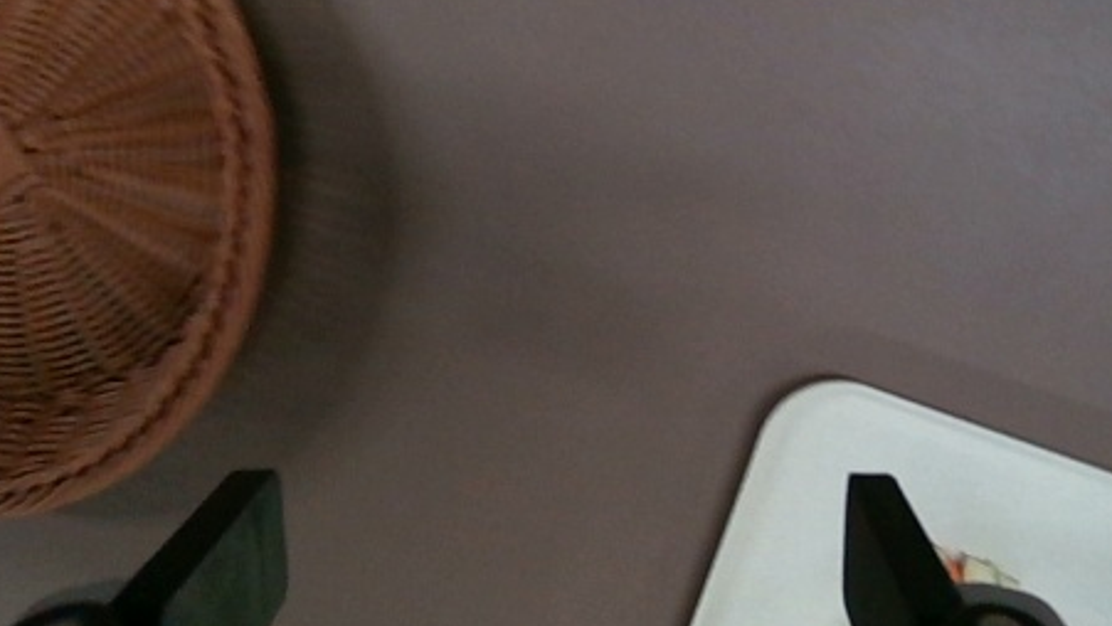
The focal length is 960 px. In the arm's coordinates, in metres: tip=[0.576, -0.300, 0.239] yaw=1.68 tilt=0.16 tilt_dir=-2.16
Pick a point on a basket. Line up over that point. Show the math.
Basket: at (33, 154)
Spot straight below the gripper: (682, 268)
Gap right in the image ≈ -0.281 m
Gap up in the image ≈ 0.050 m
Image right, in the arm's axes = (cos(yaw), sin(yaw)) = (cos(1.68), sin(1.68)) = (-0.109, 0.994)
Image up, in the arm's axes = (-sin(yaw), cos(yaw)) = (-0.994, -0.109)
Move = gap right · image right + gap up · image up = -0.281 · (-0.109, 0.994) + 0.050 · (-0.994, -0.109) = (-0.019, -0.285) m
Target = tip + move = (0.576, -0.300) + (-0.019, -0.285) = (0.557, -0.585) m
Length of the move = √((-0.019)² + (-0.285)²) = 0.286 m
Lined up before moving (within 0.02 m)? 0.286 ≥ 0.02, so no
